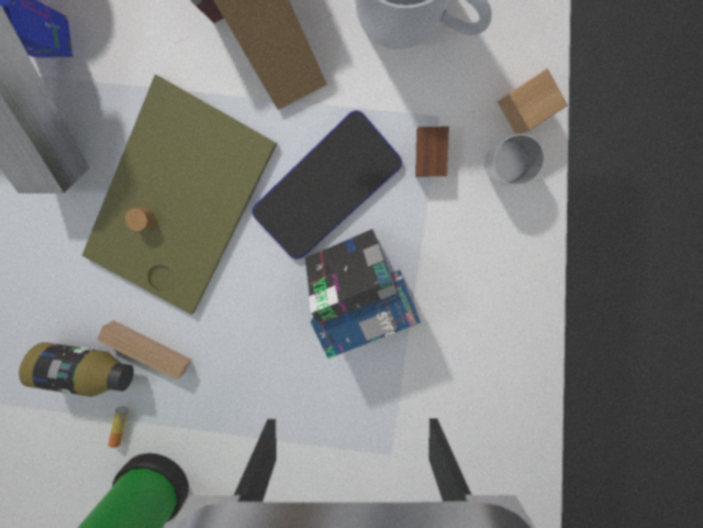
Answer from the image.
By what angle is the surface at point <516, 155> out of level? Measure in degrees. 0
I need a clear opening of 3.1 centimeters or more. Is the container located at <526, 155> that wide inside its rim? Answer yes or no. Yes.
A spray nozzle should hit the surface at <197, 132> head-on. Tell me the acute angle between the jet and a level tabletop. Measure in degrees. 90
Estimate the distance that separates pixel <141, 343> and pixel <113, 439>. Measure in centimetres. 13.5
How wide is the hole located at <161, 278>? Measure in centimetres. 3.0
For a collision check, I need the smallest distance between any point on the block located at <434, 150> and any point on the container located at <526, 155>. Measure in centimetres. 3.8
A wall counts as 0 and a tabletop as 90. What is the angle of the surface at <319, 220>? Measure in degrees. 90
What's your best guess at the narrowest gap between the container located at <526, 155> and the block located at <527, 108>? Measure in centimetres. 0.5
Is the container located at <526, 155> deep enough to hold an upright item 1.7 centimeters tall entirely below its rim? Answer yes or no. Yes.
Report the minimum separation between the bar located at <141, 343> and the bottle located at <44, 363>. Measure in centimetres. 0.9
